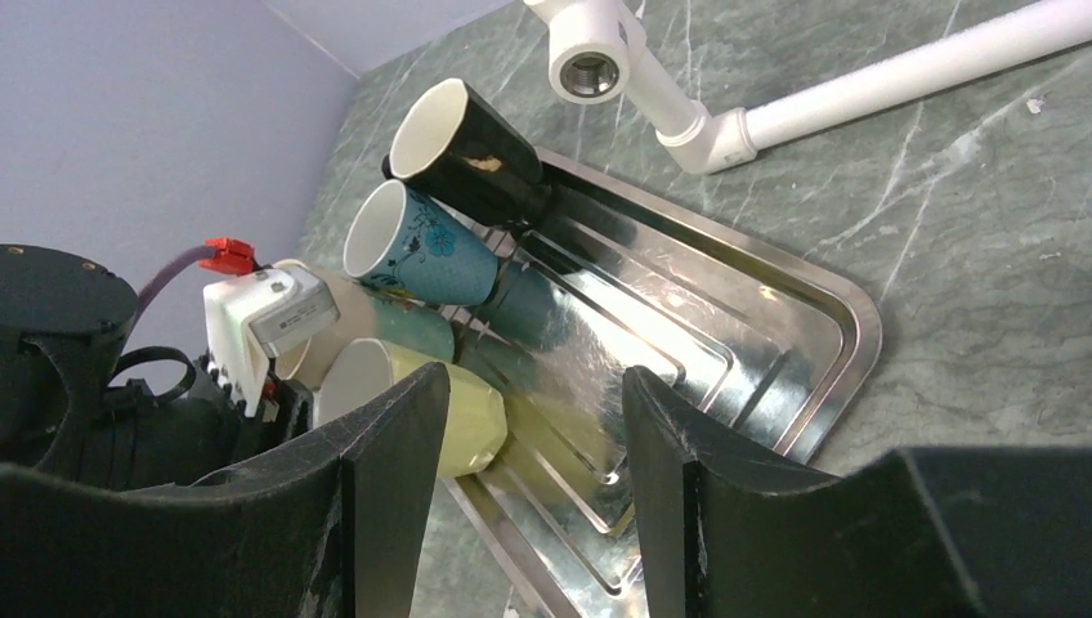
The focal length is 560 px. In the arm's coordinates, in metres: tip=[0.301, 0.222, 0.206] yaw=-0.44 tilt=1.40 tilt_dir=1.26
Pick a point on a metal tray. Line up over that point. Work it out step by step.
Metal tray: pixel (639, 286)
Where the gripper would land: (783, 481)
Error right in the picture: about -0.070 m
Error up in the picture: about 0.136 m
Picture right, in the arm's axes = (cos(yaw), sin(yaw)) = (cos(-0.44), sin(-0.44)) = (0.905, -0.426)
Picture up, in the arm's axes = (-sin(yaw), cos(yaw)) = (0.426, 0.905)
Move = error right * picture right + error up * picture up = -0.070 * (0.905, -0.426) + 0.136 * (0.426, 0.905) = (-0.005, 0.153) m
Target = tip + move = (0.301, 0.222) + (-0.005, 0.153) = (0.296, 0.375) m
Length of the move = sqrt((-0.005)^2 + 0.153^2) = 0.153 m
Lined up before the move (within 0.02 m)? 0.153 >= 0.02, so no
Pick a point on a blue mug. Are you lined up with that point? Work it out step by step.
Blue mug: pixel (415, 256)
Where the gripper would land: (783, 481)
Error right in the picture: about -0.197 m
Error up in the picture: about 0.166 m
Picture right, in the arm's axes = (cos(yaw), sin(yaw)) = (cos(-0.44), sin(-0.44)) = (0.905, -0.426)
Picture up, in the arm's axes = (-sin(yaw), cos(yaw)) = (0.426, 0.905)
Move = error right * picture right + error up * picture up = -0.197 * (0.905, -0.426) + 0.166 * (0.426, 0.905) = (-0.108, 0.234) m
Target = tip + move = (0.301, 0.222) + (-0.108, 0.234) = (0.193, 0.456) m
Length of the move = sqrt((-0.108)^2 + 0.234^2) = 0.258 m
Lined up (within 0.02 m)? 0.258 >= 0.02, so no
